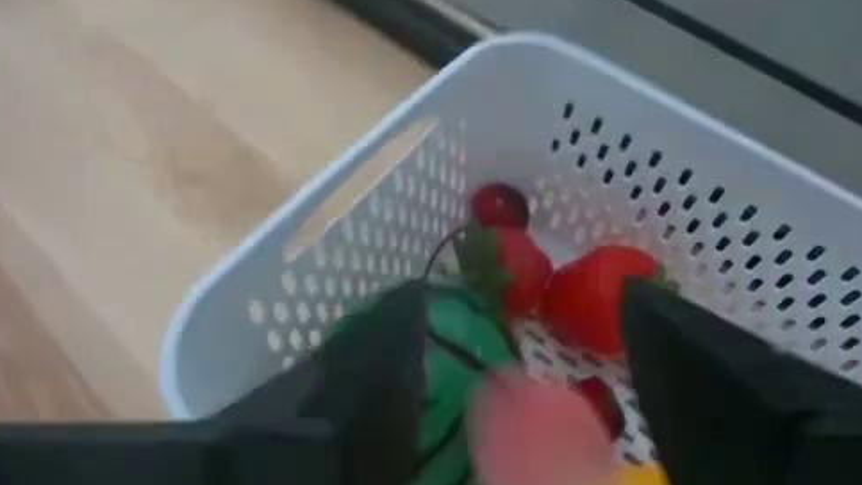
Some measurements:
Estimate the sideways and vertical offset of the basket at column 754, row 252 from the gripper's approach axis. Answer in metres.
Right: 0.086 m / down: 0.031 m

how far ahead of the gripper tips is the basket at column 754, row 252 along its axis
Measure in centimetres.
8.4 cm

